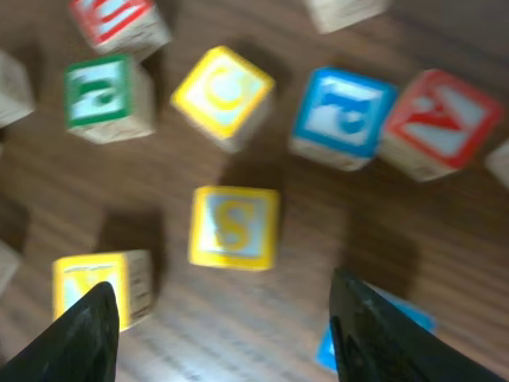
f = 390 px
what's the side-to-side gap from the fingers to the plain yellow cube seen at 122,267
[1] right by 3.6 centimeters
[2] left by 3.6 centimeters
[2] left by 3.6 centimeters
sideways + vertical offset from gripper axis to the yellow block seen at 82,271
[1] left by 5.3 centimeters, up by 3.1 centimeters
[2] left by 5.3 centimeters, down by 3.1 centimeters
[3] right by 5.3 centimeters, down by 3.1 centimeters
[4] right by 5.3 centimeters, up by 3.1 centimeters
[2] left by 5.3 centimeters, down by 3.1 centimeters
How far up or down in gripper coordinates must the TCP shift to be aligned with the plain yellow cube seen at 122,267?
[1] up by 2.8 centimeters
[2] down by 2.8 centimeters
[2] down by 2.8 centimeters
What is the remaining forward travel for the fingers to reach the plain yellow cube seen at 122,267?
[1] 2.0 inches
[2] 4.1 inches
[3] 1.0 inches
[1] 2.0 inches
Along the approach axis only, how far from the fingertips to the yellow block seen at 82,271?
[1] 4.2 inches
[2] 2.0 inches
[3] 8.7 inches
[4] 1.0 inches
[2] 2.0 inches
